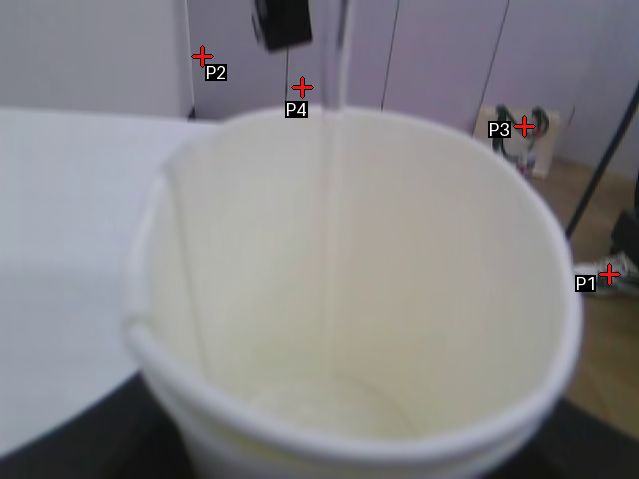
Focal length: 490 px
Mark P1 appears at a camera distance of 4.6 feet.
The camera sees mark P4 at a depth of 5.4 feet.
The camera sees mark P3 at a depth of 5.9 feet.
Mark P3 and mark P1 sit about 2.1 feet from each other.
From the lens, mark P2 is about 5.2 feet away.
